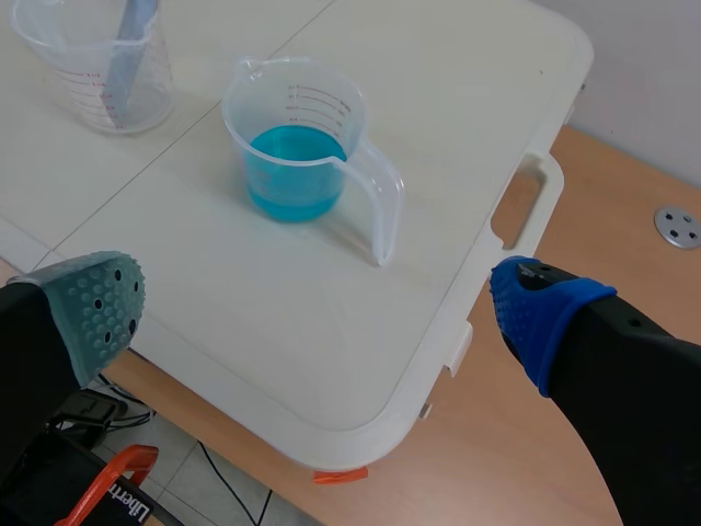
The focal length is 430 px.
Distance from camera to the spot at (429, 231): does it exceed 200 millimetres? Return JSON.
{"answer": true}
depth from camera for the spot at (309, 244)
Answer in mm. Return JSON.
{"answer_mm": 328}
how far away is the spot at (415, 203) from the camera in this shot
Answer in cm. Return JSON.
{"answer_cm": 36.2}
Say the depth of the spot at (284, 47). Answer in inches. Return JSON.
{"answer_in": 16.4}
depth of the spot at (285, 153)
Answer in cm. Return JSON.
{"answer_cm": 33.5}
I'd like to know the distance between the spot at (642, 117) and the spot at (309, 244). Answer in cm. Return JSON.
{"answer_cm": 68.2}
